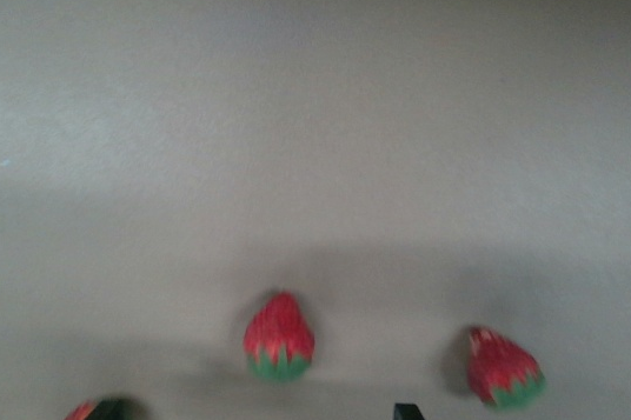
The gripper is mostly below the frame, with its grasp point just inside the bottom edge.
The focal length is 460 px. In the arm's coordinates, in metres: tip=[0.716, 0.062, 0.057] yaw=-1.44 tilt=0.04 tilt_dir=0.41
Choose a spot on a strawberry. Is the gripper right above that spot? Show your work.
Strawberry: at (279, 339)
Spot straight below the gripper: (268, 380)
Error right in the image ≈ 0.004 m
Error up in the image ≈ 0.019 m
Image right, in the arm's axes = (cos(yaw), sin(yaw)) = (cos(-1.44), sin(-1.44)) = (0.130, -0.991)
Image up, in the arm's axes = (-sin(yaw), cos(yaw)) = (0.991, 0.130)
Move = error right × image right + error up × image up = 0.004 × (0.130, -0.991) + 0.019 × (0.991, 0.130) = (0.019, -0.001) m
Target = tip + move = (0.716, 0.062) + (0.019, -0.001) = (0.735, 0.061) m
Distance to move = √(0.019² + (-0.001)²) = 0.019 m
Lined up (within 0.02 m)? 0.019 < 0.02, so yes
